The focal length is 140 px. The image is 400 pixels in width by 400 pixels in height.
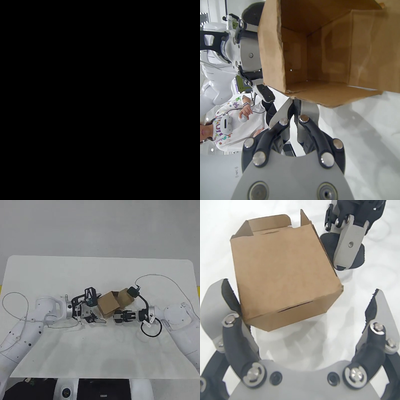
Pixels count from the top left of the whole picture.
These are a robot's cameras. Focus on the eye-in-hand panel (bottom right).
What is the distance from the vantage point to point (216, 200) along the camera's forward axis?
0.250 m

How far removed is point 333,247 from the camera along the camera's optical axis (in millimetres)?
142

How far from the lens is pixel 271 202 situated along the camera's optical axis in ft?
0.827

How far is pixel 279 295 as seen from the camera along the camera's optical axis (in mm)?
103

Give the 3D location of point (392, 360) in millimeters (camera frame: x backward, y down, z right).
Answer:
(-78, 35, 53)

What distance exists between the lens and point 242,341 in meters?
0.076

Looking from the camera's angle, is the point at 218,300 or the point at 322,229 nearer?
the point at 218,300

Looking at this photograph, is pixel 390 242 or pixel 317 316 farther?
pixel 390 242

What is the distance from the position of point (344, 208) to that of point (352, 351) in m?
0.161

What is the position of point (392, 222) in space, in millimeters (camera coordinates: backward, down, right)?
(-249, -160, 194)

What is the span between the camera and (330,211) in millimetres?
147

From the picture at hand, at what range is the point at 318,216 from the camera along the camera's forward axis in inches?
9.56

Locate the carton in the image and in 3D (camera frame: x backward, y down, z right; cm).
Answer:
(280, 273), at (-10.9, -2.1, -1.6)

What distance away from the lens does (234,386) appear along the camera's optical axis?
0.509 feet

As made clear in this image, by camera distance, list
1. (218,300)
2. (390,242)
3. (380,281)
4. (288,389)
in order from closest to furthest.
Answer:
(288,389) → (218,300) → (380,281) → (390,242)

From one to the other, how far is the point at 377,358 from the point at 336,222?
0.404 ft

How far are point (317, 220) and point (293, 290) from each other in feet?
0.657

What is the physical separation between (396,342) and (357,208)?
0.379ft
